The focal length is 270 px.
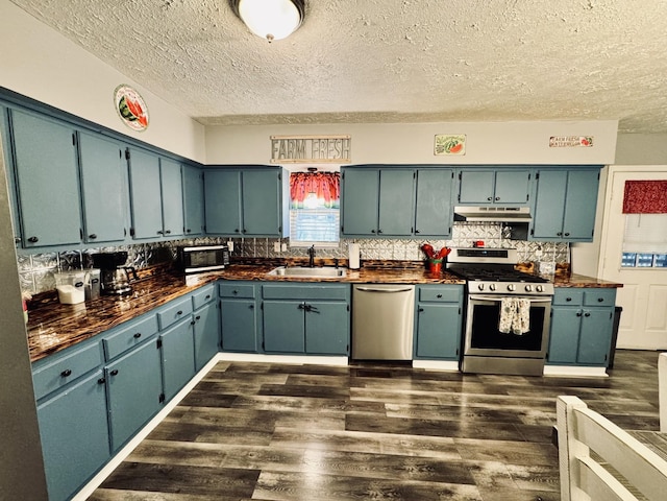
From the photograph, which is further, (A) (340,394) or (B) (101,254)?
(A) (340,394)

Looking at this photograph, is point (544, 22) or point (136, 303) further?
point (136, 303)

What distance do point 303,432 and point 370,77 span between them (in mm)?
2783

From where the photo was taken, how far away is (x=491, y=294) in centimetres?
277

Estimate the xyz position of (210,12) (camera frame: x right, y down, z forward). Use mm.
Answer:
(-682, -1315, 1501)

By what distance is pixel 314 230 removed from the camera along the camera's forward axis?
3729 mm

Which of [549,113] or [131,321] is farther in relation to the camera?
[549,113]

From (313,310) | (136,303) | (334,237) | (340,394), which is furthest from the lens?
(334,237)

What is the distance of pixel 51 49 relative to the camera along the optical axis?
1.68m

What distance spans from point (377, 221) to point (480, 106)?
5.04ft

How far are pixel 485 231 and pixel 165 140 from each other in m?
3.74

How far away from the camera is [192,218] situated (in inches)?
121

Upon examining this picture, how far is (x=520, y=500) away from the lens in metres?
1.54

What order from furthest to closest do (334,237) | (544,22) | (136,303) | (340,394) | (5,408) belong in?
1. (334,237)
2. (340,394)
3. (136,303)
4. (544,22)
5. (5,408)

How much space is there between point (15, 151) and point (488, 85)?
127 inches

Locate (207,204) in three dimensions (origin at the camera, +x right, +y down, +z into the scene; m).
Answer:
(-1.53, -0.57, 3.32)

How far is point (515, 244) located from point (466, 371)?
167 centimetres

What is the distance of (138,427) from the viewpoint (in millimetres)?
1883

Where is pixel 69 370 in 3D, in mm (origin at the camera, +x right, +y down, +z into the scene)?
(-1348, 609, 1388)

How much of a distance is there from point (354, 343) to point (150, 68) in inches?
121

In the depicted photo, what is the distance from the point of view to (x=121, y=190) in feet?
7.03

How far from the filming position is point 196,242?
3639mm

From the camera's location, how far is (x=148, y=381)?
1959 millimetres
